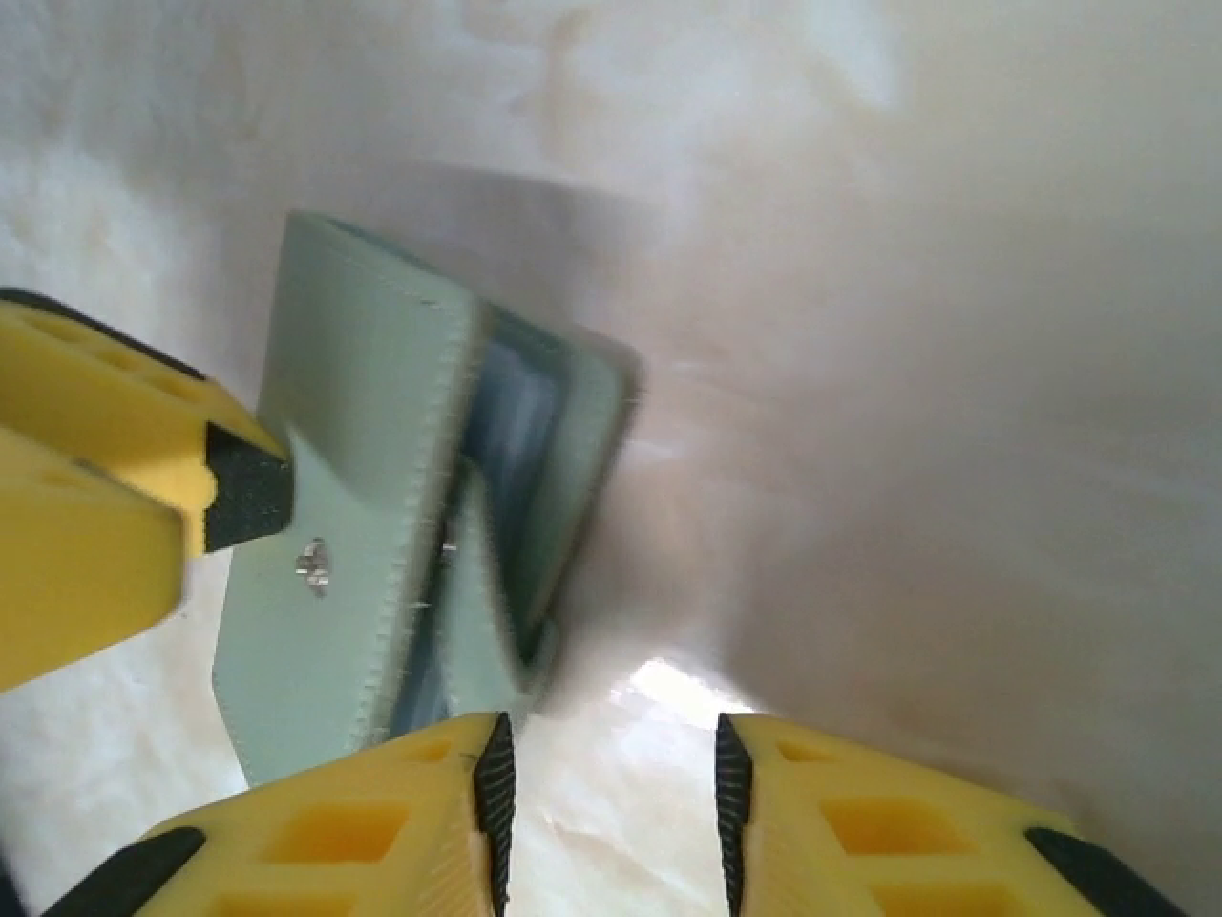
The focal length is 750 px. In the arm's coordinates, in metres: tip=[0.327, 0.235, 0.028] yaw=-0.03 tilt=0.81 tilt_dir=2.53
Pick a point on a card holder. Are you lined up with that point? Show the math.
Card holder: at (388, 616)
Going straight down, the gripper lands at: (697, 711)
Gap right in the picture ≈ -0.037 m
Gap up in the picture ≈ 0.013 m
Picture right, in the arm's axes = (cos(yaw), sin(yaw)) = (cos(-0.03), sin(-0.03)) = (1.000, -0.030)
Picture up, in the arm's axes = (-sin(yaw), cos(yaw)) = (0.030, 1.000)
Move = gap right × picture right + gap up × picture up = -0.037 × (1.000, -0.030) + 0.013 × (0.030, 1.000) = (-0.037, 0.014) m
Target = tip + move = (0.327, 0.235) + (-0.037, 0.014) = (0.290, 0.249) m
Distance to move = √((-0.037)² + 0.014²) = 0.040 m
Lined up (within 0.02 m)? 0.040 ≥ 0.02, so no
